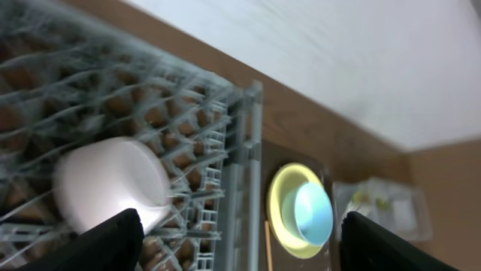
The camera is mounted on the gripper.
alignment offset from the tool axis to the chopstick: 4.8 cm to the right; 29.0 cm down
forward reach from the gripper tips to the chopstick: 26.0 cm
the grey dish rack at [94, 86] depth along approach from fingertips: 25.5 cm
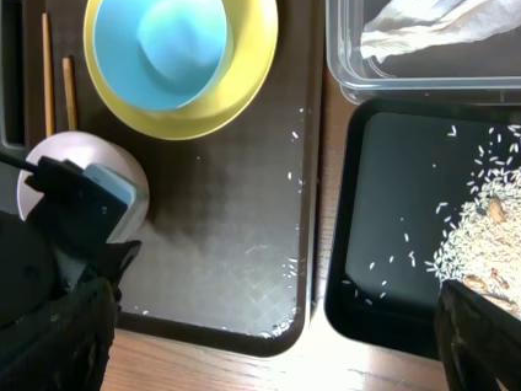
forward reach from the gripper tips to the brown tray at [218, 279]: 22.6 cm
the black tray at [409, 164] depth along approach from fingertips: 22.1 cm
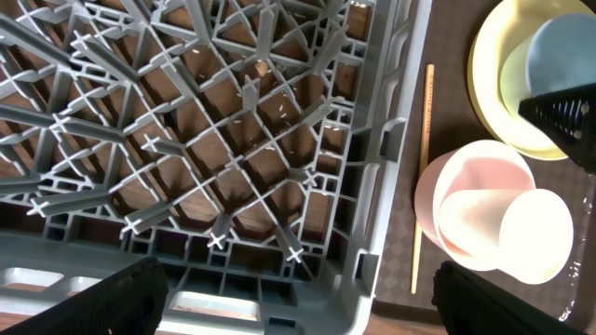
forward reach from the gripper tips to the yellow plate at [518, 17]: 29.7 cm
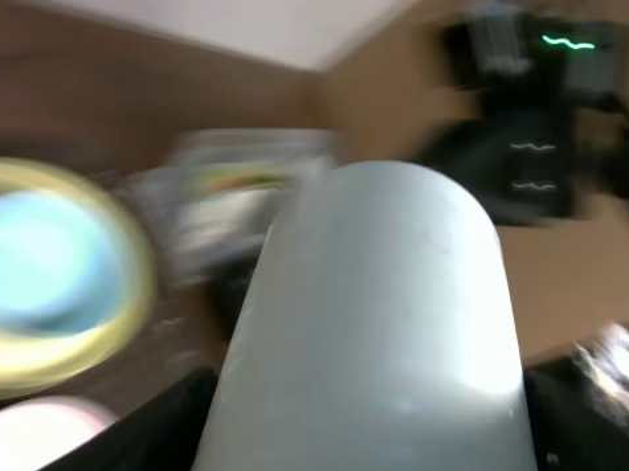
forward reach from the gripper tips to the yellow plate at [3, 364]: 16.8 cm
